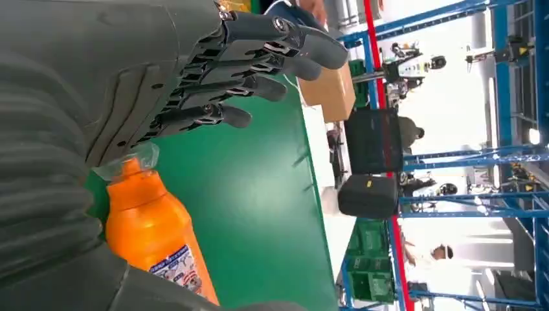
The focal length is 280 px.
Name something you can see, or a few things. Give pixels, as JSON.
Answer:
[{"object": "orange bottle", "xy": [152, 233]}]

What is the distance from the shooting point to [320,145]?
861 millimetres

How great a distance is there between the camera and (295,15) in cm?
68.2

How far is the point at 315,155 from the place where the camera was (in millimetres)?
861
